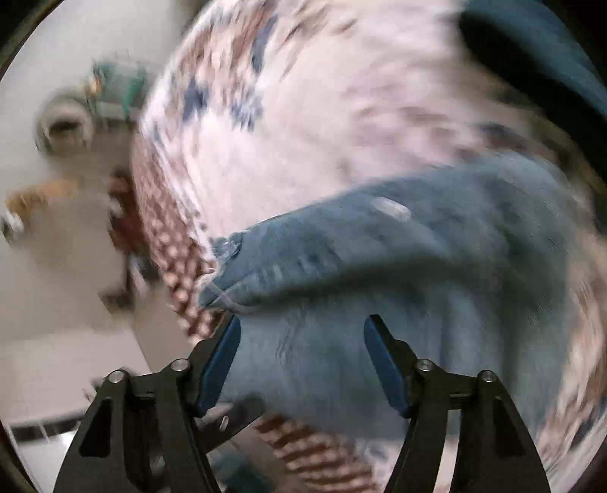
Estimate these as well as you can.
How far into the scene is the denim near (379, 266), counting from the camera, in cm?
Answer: 13.3 cm
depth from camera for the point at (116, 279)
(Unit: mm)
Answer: 1790 mm
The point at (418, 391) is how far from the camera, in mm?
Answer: 61 mm
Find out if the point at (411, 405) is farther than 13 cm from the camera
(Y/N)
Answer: N
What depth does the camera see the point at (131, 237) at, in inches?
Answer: 59.7 in
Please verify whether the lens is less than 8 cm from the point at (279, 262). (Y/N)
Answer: N
